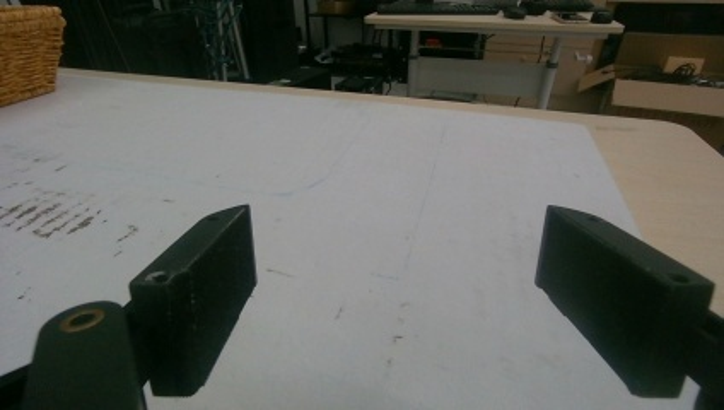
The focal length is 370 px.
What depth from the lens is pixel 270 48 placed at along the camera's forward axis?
7.559 ft

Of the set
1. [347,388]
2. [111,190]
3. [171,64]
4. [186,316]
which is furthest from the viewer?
[171,64]

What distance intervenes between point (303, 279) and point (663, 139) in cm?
38.4

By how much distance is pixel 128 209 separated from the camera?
0.230 metres

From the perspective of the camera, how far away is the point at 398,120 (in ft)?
1.167

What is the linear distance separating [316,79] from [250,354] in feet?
5.605

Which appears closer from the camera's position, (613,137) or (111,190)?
(111,190)

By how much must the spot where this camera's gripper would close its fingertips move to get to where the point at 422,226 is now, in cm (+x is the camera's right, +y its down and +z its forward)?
(2.6, 0.6, 10.2)

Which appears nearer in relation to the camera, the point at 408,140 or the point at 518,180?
the point at 518,180

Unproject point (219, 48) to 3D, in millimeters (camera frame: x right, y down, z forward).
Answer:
(-812, -888, 2111)

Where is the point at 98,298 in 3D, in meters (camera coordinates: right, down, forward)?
(-0.122, 0.043, 0.170)

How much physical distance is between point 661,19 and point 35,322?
101.84 inches

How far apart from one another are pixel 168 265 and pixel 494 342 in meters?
0.129

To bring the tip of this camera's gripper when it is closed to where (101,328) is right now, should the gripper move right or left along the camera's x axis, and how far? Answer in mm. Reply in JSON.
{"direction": "left", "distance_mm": 50}

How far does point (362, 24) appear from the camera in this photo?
2.983 meters

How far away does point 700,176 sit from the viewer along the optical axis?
0.963 feet

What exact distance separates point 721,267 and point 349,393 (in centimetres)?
21.3

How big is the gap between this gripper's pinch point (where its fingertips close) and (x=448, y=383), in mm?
68

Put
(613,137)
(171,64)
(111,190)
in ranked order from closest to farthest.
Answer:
1. (111,190)
2. (613,137)
3. (171,64)

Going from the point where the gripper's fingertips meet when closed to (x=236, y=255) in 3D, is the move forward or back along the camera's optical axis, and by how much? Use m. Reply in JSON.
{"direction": "back", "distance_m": 0.024}

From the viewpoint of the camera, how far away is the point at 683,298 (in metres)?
0.062

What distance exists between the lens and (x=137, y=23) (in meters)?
1.573

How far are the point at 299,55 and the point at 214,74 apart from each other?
0.929 m

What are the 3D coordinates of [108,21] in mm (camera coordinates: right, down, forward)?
(-825, -596, 1200)

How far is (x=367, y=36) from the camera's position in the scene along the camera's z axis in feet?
9.853

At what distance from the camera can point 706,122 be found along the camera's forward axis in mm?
1642
